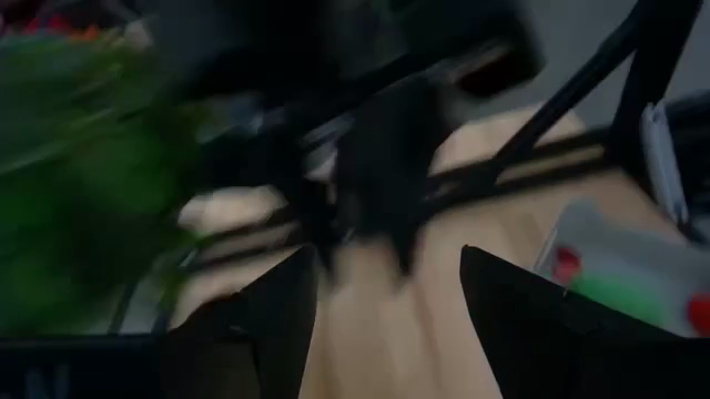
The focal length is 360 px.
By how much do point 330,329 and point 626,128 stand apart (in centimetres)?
48.3

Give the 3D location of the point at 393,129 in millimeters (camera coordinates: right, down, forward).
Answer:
(15, -32, 156)

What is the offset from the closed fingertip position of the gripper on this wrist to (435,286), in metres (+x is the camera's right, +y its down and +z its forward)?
(0.096, 0.096, 0.382)

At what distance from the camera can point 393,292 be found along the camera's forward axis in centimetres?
50.2

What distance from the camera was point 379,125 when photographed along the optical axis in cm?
15.5

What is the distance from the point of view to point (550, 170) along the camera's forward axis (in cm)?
56.7

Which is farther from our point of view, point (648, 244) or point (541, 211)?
point (541, 211)

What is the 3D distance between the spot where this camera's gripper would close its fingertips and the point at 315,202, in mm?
94

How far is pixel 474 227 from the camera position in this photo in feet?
1.77

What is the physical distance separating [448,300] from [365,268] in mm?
130

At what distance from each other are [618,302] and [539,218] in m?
0.15

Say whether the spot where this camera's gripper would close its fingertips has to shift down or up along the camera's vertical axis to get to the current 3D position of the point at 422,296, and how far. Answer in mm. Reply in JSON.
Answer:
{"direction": "down", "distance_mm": 108}

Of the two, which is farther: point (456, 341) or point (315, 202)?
point (456, 341)

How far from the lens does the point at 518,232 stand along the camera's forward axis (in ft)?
1.69

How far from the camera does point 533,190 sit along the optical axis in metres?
0.55

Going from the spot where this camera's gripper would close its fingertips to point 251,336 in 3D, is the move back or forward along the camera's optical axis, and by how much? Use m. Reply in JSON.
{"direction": "back", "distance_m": 0.052}

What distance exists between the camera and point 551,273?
0.46 meters

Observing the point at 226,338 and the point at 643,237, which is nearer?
the point at 226,338

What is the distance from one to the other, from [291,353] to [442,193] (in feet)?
1.67

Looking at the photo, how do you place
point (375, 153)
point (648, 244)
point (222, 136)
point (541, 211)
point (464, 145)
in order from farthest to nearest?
point (464, 145) → point (541, 211) → point (648, 244) → point (222, 136) → point (375, 153)

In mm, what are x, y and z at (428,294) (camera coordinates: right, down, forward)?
(96, 124, 486)

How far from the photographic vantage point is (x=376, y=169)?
16.1cm

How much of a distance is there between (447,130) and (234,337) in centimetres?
14.1

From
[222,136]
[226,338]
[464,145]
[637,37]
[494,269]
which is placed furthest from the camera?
[464,145]

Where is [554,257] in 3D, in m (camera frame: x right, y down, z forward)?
(0.256, 0.072, 0.466)

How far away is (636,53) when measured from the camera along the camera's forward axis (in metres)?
0.39

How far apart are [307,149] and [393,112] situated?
0.05 metres
